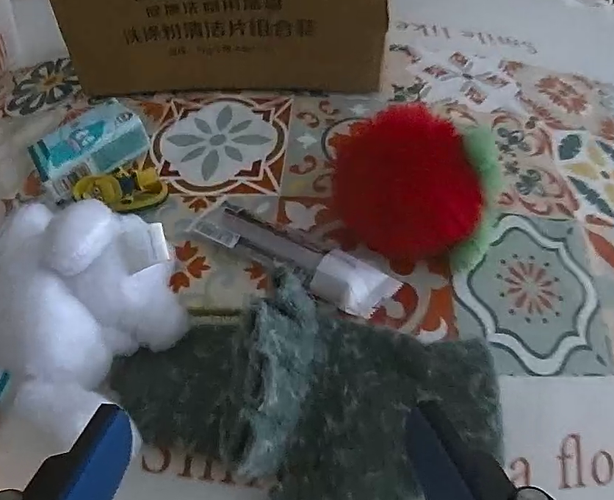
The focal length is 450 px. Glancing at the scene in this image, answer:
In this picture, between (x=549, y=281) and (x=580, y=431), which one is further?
(x=549, y=281)

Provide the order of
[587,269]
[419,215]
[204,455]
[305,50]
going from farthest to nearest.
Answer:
[305,50] > [587,269] > [419,215] > [204,455]

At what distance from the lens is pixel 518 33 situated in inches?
15.43

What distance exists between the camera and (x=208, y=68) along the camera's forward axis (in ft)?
0.966

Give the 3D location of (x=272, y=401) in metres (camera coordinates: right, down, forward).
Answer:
(-0.011, 0.050, 0.144)

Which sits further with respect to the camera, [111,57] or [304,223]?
[111,57]

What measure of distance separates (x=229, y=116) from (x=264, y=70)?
4.1cm

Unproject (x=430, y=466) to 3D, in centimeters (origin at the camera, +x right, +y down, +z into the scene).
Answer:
(2.9, 4.8, 9.2)

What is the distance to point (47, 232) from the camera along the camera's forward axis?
0.163 metres

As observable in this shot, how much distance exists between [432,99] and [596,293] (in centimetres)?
17.6

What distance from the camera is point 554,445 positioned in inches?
6.63

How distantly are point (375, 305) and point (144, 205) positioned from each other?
0.137 meters

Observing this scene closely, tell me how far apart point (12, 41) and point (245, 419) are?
1.564 feet

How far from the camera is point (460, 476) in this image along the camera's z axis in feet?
0.254

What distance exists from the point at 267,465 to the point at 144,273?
8.6 centimetres

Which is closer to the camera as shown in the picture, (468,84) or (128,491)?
(128,491)

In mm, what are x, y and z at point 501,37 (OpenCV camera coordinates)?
(194, -210, 382)

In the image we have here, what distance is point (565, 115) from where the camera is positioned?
309 mm

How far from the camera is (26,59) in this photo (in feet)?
1.269

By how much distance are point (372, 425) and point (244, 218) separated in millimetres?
118

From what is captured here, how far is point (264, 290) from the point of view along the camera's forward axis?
0.217m

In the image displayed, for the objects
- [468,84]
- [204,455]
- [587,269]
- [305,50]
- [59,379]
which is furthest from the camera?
[468,84]

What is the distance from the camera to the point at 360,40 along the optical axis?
270mm
